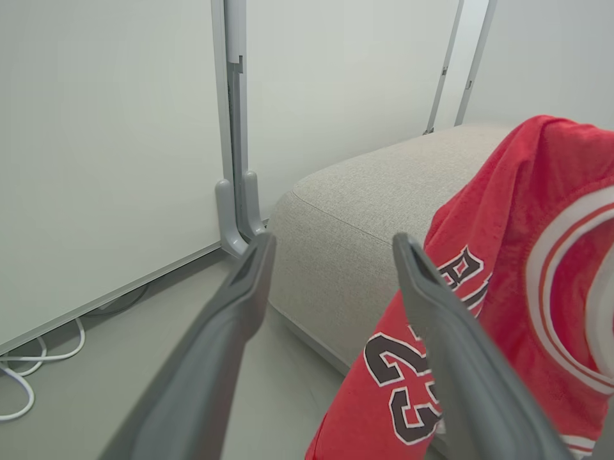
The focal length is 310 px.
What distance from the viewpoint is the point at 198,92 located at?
0.625m

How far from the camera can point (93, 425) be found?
53.3cm

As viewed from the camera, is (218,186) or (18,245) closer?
(18,245)

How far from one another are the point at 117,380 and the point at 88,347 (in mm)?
108

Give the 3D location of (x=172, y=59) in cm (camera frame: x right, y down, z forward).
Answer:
(-23.5, -30.0, 56.5)

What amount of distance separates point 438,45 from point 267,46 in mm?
876

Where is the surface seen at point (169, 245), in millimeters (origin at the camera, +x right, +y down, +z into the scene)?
(-298, 34, 724)

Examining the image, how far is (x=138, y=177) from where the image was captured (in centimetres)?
61.2

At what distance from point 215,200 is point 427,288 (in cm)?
73.7

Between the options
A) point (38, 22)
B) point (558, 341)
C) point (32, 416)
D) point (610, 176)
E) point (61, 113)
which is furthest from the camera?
point (32, 416)

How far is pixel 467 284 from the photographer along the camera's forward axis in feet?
0.606

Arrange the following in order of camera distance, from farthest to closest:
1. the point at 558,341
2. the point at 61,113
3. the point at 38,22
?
the point at 61,113 → the point at 38,22 → the point at 558,341

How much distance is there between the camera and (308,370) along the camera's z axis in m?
0.621

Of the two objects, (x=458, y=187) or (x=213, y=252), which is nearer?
(x=458, y=187)

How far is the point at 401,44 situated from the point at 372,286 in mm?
975

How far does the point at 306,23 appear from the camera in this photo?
0.726 m

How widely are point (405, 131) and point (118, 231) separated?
112.5 centimetres

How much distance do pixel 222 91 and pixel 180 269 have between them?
45.9 cm

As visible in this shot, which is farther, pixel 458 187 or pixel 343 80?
pixel 343 80

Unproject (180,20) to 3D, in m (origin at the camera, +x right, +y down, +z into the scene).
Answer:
(-0.217, -0.361, 0.545)

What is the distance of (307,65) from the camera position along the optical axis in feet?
2.577

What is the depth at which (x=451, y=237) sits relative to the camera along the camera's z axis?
200 mm

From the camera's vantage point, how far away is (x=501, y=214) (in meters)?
0.171
